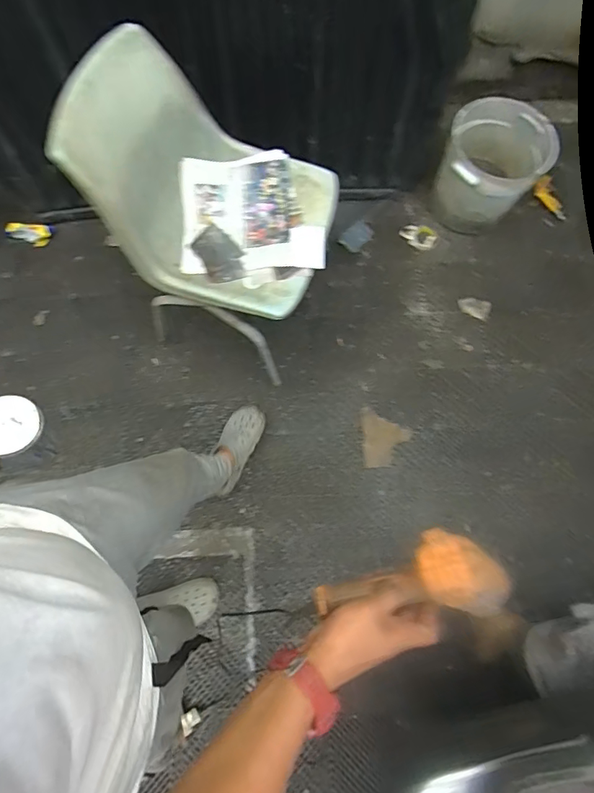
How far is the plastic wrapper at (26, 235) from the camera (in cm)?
154.6
